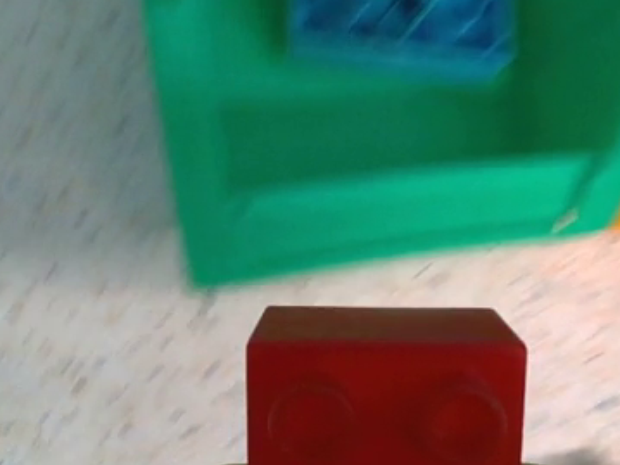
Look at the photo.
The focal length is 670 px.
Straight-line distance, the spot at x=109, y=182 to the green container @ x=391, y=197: 8.2cm.
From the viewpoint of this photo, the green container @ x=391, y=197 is 16.6cm away.
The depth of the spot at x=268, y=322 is 8.6cm.
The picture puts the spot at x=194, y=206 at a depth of 15.1cm.
